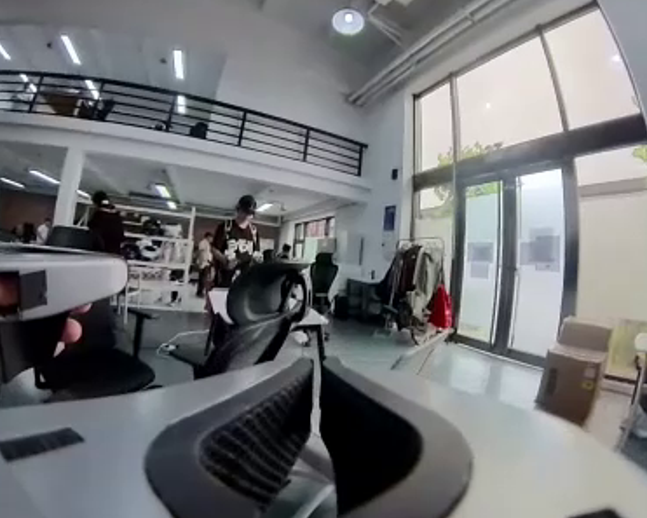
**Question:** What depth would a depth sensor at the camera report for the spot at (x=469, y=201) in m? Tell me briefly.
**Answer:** 3.77 meters.

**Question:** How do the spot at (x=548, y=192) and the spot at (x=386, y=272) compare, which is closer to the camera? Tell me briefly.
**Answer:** Going with the spot at (x=548, y=192).

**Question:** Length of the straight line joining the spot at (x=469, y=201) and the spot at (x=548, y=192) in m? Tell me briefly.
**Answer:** I get 1.22 meters.

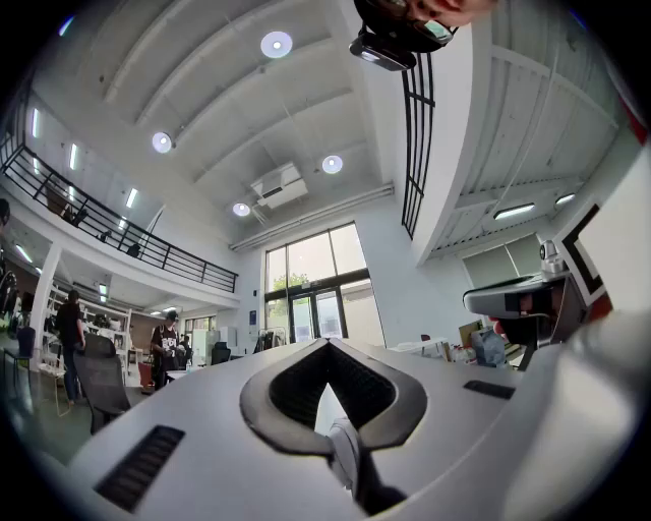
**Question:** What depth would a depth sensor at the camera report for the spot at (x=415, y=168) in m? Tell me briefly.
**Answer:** 2.42 meters.

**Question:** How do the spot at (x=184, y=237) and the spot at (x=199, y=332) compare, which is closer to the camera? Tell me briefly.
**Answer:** Going with the spot at (x=184, y=237).

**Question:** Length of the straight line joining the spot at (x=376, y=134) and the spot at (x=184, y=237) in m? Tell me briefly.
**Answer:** I get 6.44 meters.

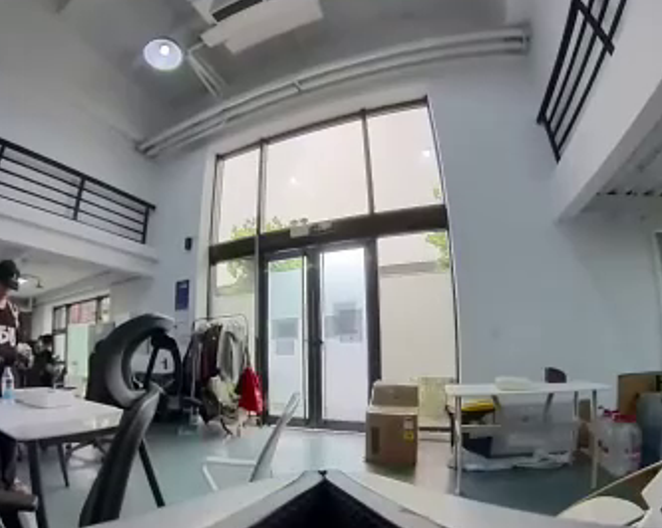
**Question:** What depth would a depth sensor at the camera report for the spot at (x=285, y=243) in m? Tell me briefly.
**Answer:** 4.49 meters.

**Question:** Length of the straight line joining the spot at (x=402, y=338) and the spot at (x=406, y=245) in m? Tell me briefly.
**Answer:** I get 1.25 meters.

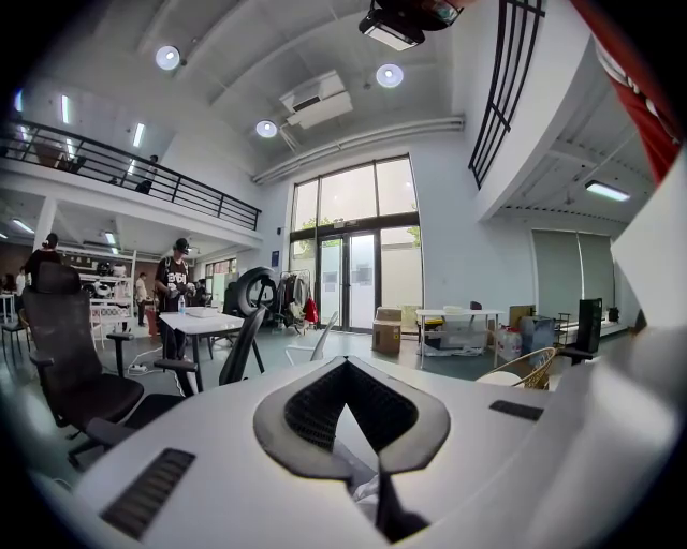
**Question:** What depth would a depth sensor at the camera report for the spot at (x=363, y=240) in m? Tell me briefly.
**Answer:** 4.11 meters.

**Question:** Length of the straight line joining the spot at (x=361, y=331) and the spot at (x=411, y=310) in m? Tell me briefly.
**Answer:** I get 1.37 meters.

